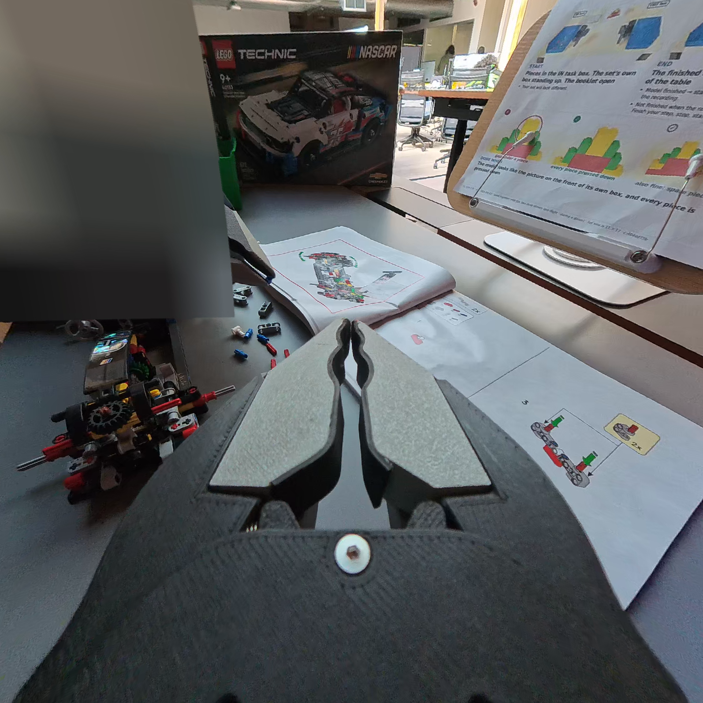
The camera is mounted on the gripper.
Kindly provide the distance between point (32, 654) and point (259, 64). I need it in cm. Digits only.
86.0
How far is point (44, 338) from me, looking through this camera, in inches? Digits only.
12.1
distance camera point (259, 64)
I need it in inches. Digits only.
23.6
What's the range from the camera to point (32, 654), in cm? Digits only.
13.7
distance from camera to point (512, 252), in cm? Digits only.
44.3
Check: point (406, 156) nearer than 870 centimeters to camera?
Yes.
